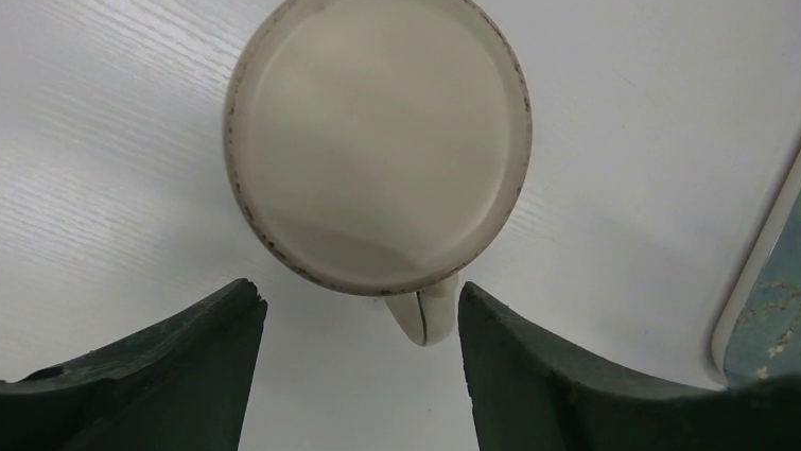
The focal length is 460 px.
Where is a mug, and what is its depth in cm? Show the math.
Location: (377, 121)
Endpoints: (236, 67), (513, 204)
Apparent size = √((513 - 236)² + (204 - 67)²) = 309 px
Actual size ≈ 10.1 cm
Distance = focal length × actual size / apparent size = 460 × 10.1 / 309 = 15.0 cm
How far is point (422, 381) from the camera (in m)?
0.299
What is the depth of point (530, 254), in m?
0.298
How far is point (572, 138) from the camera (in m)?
0.286
